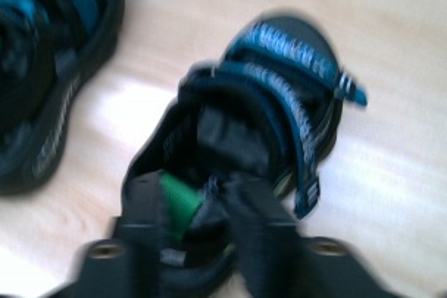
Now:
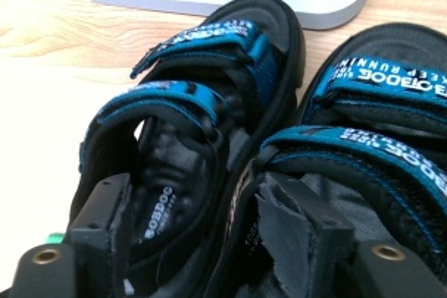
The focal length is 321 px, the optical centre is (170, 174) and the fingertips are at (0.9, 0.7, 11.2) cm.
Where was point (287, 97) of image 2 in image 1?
[110, 31]
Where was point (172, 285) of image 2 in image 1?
[2, 153]
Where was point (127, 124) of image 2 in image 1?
out of view
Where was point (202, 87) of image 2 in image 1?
[27, 0]
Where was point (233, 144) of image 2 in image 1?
[61, 56]
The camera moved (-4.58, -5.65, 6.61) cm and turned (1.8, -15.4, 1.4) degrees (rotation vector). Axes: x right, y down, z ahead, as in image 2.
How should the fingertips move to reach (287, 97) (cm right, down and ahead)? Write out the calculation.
Match in image 1: (110, 31)
Lens distortion: small
Without the rotation = (110, 31) rotated by (-1.8, 15.4, -1.4) degrees = (194, 45)
Disparity in x = 194 - 287 = -93 px
Pixels from centre = 194 - 170 = 24 px
Depth = (focal length * move right - pixels from centre * move ahead) / disparity = (321 * (-4.58) - 24 * 6.61) / (-93) = (-1470.18 - 158.64) / (-93) = -1628.82 / (-93) = 17.5 cm
Right of the camera = (x - centre x) * depth / focal length = (287 - 170) * 17.5 / 321 = 6.4 cm
Down from the camera = (y - centre y) * depth / focal length = (97 - 174) * 17.5 / 321 = -4.2 cm
Offset = (right, down, depth) - fingertips = (6.4, -4.2, 17.5) - (0.9, 0.7, 11.2) = (5.5, -4.9, 6.3) cm
If I closed now, would that point be between the fingertips? no
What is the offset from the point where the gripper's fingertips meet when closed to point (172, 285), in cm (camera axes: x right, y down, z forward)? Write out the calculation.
Match in image 1: (2, 153)
Lens distortion: small
Without the rotation = (2, 153) rotated by (-1.8, 15.4, -1.4) degrees = (100, 167)
Disparity in y = 167 - 285 = -118 px
Pixels from centre = 167 - 174 = -7 px
Depth = (focal length * move down - pixels from centre * move ahead) / disparity = (321 * (-5.65) - (-7) * 6.61) / (-118) = (-1813.65 - (-46.27)) / (-118) = -1767.38 / (-118) = 15.0 cm
Right of the camera = (x - centre x) * depth / focal length = (172 - 170) * 15.0 / 321 = 0.1 cm
Down from the camera = (y - centre y) * depth / focal length = (285 - 174) * 15.0 / 321 = 5.2 cm
Offset = (right, down, depth) - fingertips = (0.1, 5.2, 15.0) - (0.9, 0.7, 11.2) = (-0.8, 4.5, 3.8) cm
If I closed now, would that point be between the fingertips? no
